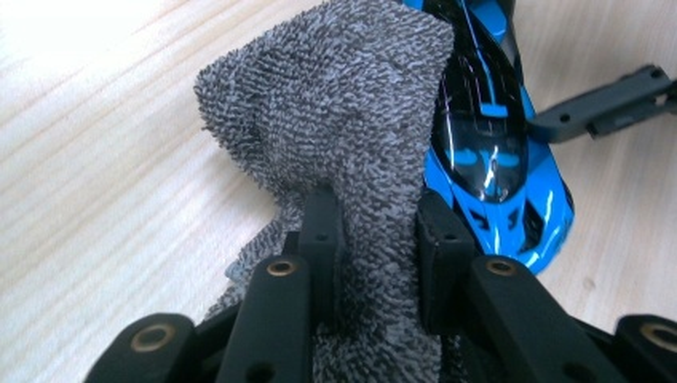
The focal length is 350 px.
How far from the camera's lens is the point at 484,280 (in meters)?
0.061

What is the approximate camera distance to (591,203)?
167 millimetres

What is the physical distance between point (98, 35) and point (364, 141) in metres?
0.137

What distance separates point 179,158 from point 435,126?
0.098 meters

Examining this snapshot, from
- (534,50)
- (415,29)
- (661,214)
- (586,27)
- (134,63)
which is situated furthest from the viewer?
(586,27)

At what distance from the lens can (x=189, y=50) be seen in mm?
152

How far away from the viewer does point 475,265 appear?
0.066 m

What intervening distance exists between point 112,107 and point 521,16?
0.231 metres

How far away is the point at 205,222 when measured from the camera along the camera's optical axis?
0.125 meters

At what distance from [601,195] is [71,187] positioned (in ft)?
0.749

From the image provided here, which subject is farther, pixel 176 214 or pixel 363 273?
pixel 176 214

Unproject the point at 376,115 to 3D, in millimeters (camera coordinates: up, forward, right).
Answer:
(18, 81, 9)

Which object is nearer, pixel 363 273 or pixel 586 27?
pixel 363 273

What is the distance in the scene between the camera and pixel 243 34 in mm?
162

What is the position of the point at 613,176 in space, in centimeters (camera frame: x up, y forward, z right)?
(0.8, 17.7, 14.2)

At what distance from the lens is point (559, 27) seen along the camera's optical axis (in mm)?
219

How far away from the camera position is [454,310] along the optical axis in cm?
7.0

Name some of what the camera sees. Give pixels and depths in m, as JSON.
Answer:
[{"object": "grey terry cloth", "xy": [336, 102], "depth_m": 0.086}]
